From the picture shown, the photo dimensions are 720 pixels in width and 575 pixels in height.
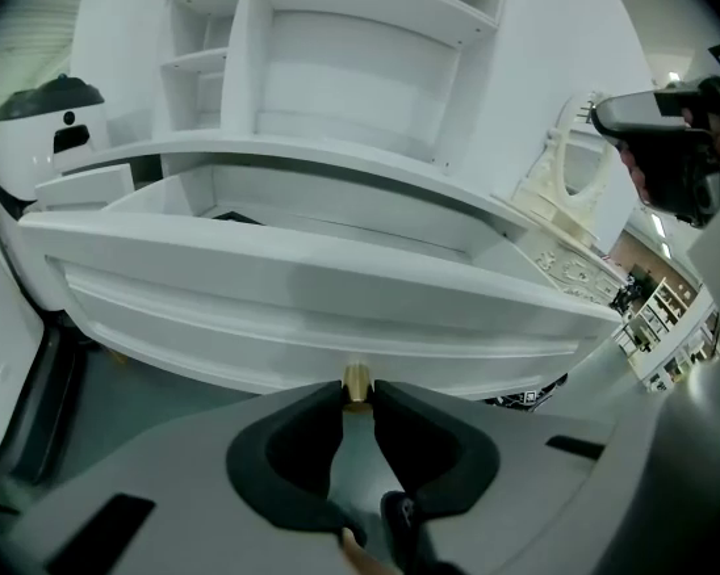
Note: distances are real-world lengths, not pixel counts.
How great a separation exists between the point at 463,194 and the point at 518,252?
150mm

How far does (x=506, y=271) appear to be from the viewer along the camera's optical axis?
0.300 metres

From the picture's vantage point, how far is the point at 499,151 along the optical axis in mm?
702

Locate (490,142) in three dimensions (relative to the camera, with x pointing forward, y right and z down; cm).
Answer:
(68.0, 58.6, -64.7)

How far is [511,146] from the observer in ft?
2.235

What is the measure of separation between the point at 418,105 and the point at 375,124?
0.621 ft

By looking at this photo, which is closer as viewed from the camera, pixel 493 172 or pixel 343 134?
pixel 343 134

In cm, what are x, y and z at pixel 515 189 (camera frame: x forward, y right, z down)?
(81.4, 80.2, -50.2)

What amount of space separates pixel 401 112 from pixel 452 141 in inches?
9.14

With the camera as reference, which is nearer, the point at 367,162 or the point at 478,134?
the point at 367,162

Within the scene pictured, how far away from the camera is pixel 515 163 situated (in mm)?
733

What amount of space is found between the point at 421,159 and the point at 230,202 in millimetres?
740

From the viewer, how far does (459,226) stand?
36.1 centimetres

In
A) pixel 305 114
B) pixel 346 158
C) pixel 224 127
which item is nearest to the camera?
pixel 346 158

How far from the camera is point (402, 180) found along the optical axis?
9.05 inches

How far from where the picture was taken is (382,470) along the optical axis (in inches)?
8.84

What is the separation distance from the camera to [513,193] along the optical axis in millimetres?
830

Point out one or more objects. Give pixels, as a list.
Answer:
- small brass knob [355,377]
